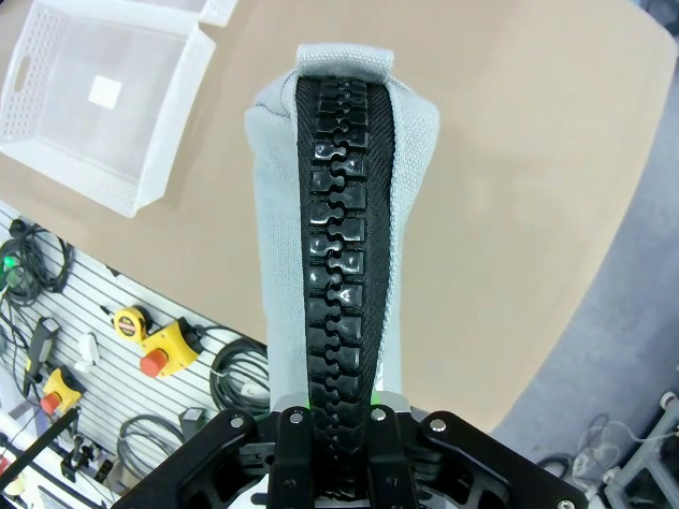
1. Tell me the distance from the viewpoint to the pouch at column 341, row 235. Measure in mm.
About 92 mm
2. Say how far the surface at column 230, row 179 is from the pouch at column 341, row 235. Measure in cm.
About 36.3 cm
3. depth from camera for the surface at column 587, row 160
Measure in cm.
About 37.2 cm
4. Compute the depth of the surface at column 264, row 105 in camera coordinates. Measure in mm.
About 132 mm
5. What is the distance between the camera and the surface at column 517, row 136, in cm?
About 37.7 cm
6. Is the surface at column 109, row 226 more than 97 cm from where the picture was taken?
No
